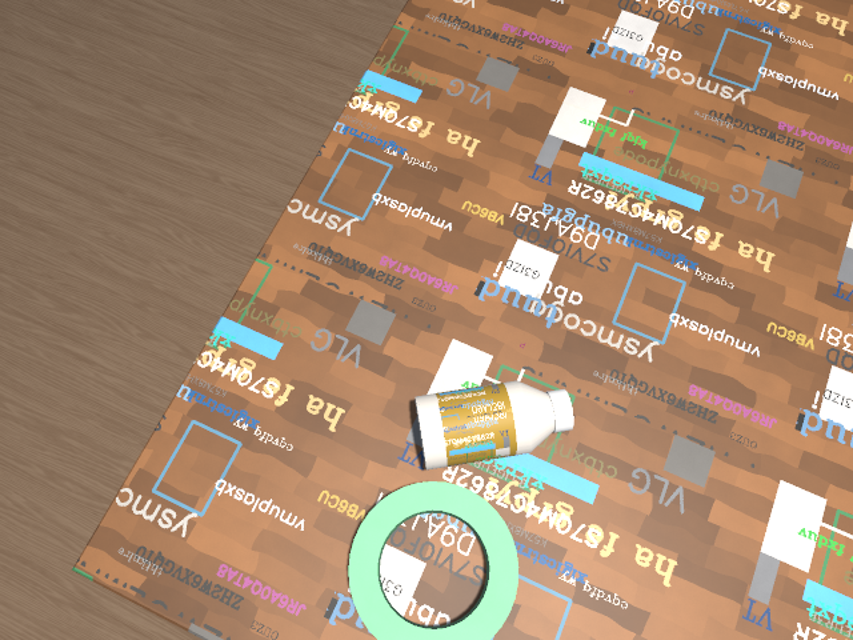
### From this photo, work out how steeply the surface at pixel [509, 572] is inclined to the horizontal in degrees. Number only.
0

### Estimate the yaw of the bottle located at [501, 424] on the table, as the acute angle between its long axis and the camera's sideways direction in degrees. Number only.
9

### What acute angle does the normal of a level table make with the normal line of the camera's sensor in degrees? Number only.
20

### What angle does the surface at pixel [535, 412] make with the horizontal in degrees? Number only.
32

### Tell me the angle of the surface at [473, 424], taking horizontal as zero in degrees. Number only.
11

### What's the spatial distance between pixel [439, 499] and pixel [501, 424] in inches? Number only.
3

